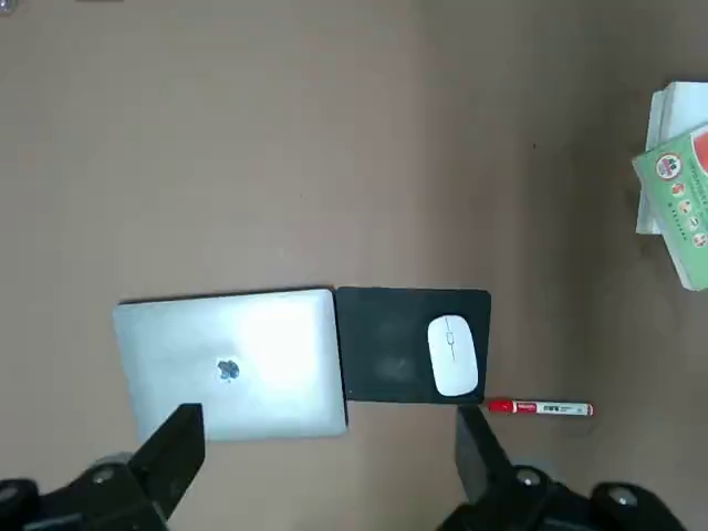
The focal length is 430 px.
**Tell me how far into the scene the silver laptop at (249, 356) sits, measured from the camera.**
593 millimetres.

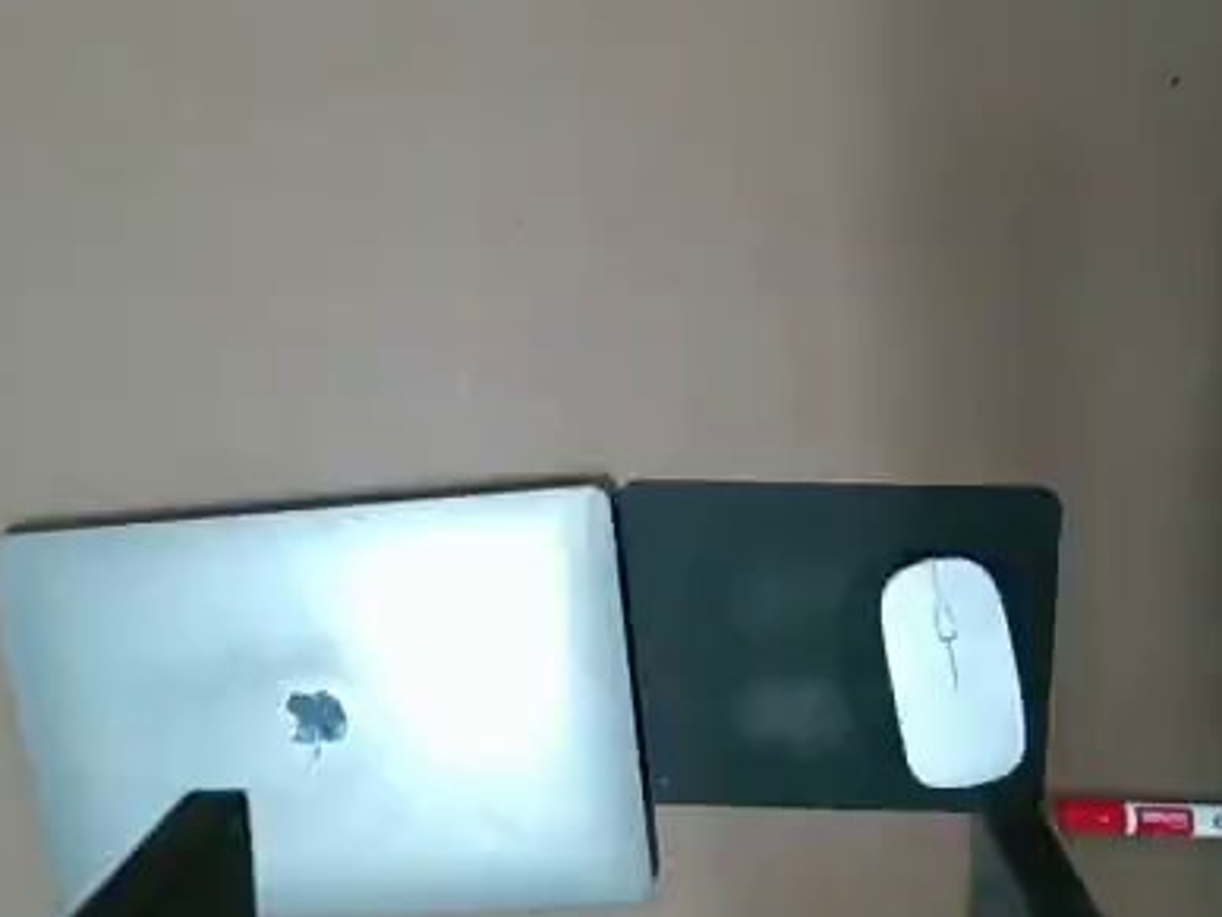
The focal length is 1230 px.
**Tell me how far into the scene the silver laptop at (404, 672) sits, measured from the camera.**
592 millimetres.

